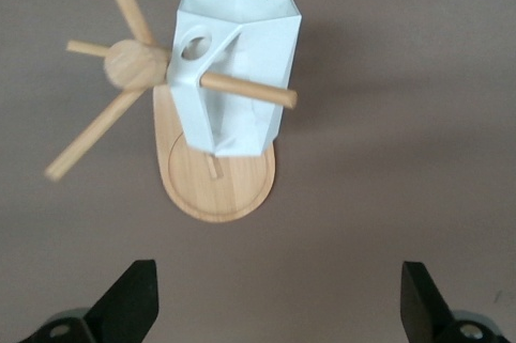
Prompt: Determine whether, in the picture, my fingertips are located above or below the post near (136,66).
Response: below

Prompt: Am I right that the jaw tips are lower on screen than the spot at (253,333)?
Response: no

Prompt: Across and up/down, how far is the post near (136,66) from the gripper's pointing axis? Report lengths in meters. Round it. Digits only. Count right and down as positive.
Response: [-0.07, -0.09]

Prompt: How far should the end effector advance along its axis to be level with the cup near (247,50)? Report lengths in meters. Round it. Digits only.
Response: 0.08

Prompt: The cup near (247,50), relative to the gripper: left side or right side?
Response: left

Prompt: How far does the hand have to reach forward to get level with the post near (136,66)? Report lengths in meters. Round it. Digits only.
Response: 0.05

